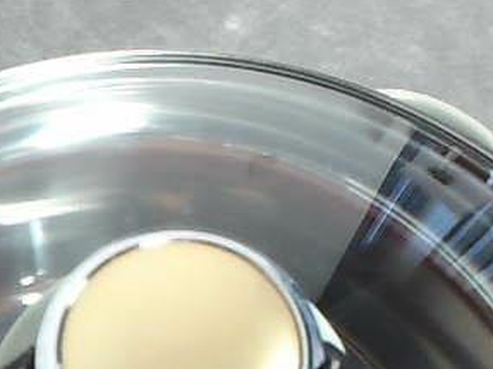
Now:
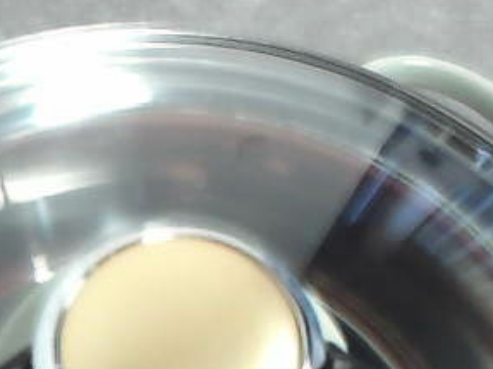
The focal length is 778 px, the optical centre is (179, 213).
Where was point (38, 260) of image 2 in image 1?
[26, 281]
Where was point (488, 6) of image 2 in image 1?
[465, 43]
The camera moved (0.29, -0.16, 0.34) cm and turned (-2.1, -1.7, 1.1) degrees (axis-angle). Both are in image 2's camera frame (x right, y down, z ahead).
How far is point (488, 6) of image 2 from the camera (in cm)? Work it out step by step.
Match in image 1: (465, 43)
Lens distortion: small
Without the rotation = (465, 43) rotated by (2.1, 1.7, -1.1) degrees = (491, 5)
Shift in x = 491 - 488 = 3 px, too small to triangulate
Depth by eye ~ 43.8 cm
